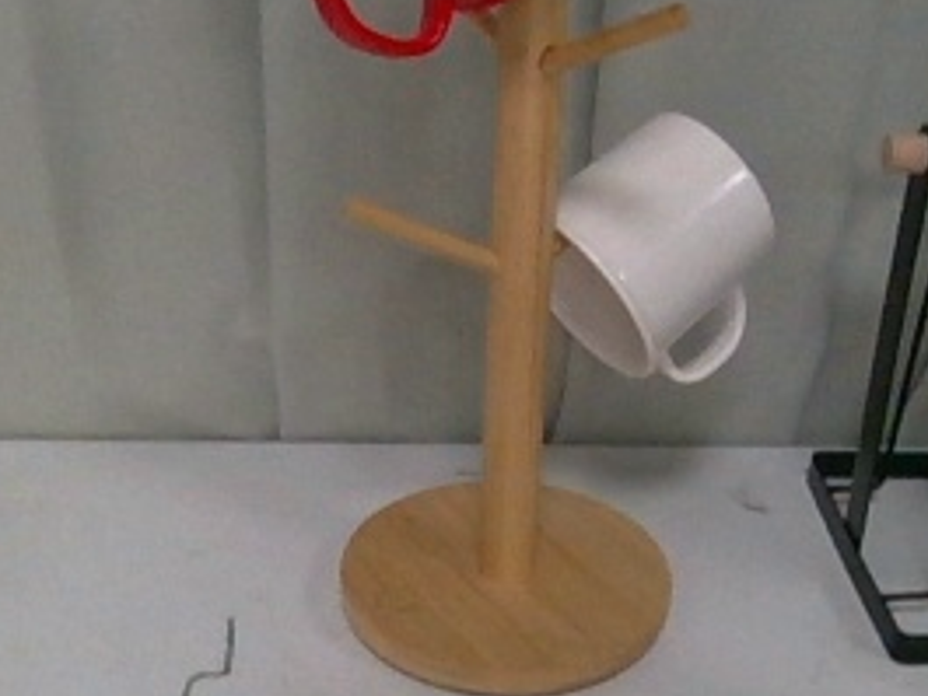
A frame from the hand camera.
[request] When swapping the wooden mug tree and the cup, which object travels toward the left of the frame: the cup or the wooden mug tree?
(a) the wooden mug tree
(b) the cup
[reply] b
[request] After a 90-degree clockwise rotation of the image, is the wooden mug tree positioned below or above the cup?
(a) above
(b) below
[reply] a
